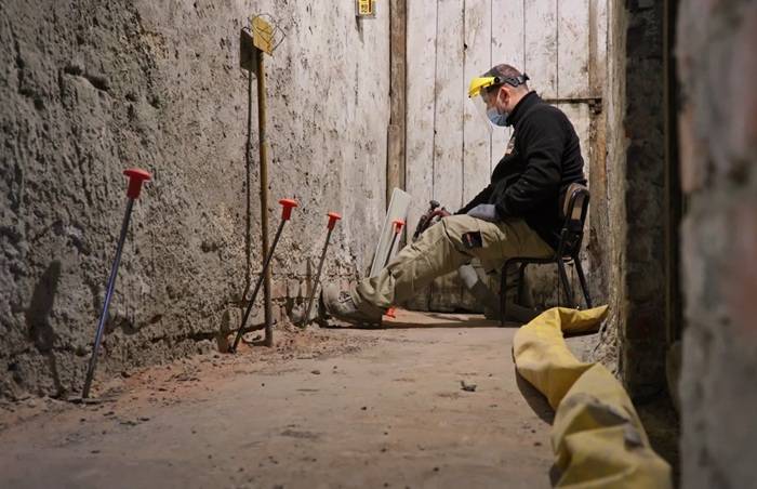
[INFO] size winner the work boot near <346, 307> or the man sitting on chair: the man sitting on chair
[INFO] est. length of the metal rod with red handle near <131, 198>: 0.7 m
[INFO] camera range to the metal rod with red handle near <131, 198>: 3.1 m
